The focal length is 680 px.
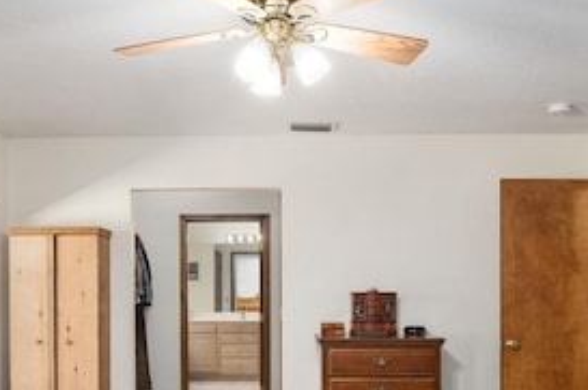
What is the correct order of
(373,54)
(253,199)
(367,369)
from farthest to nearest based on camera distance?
(253,199) > (367,369) > (373,54)

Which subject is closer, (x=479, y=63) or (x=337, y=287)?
(x=479, y=63)

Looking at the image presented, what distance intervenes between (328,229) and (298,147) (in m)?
0.61

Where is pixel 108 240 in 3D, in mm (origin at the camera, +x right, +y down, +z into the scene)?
(-1289, 327, 4723)

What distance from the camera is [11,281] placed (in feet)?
14.4

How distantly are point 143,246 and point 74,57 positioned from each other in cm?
378

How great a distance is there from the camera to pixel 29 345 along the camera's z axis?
430 centimetres

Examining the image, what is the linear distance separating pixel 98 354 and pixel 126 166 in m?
1.34

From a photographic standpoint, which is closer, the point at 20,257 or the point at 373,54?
the point at 373,54

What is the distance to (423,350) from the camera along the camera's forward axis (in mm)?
4275

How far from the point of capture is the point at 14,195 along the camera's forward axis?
4836mm

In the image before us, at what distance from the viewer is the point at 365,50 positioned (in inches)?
95.0

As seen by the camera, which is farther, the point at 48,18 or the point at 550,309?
the point at 550,309

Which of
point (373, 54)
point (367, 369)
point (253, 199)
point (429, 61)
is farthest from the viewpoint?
point (253, 199)

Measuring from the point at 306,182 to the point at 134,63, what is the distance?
1834 mm

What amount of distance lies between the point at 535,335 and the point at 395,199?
132cm

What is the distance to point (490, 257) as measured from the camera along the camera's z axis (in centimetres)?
487

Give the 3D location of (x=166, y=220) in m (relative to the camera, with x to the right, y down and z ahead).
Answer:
(-1.27, 0.28, 6.82)

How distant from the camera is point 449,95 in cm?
394

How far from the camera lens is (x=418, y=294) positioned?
15.8 feet

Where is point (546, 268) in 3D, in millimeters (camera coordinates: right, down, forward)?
(1668, 499, 4533)

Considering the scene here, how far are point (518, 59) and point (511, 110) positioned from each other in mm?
995

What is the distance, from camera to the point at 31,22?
2824 mm
